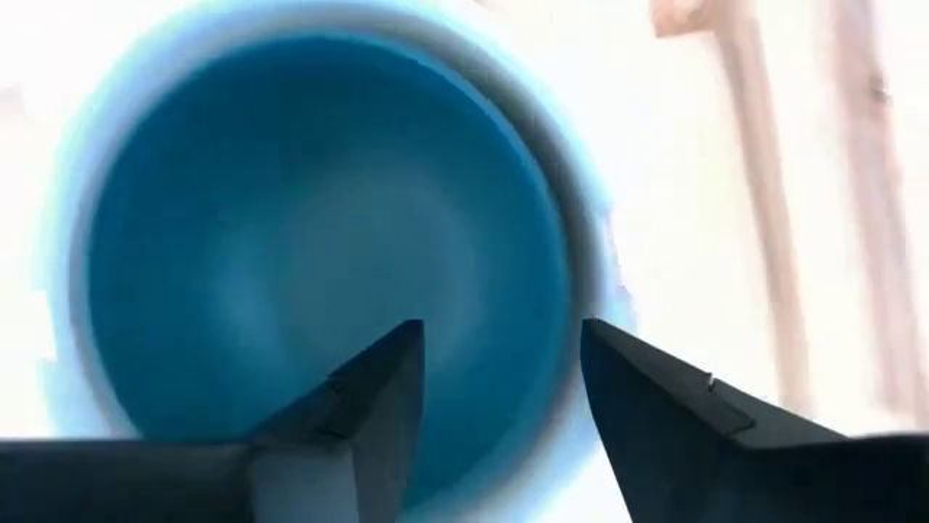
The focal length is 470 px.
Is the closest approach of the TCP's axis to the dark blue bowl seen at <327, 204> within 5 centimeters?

no

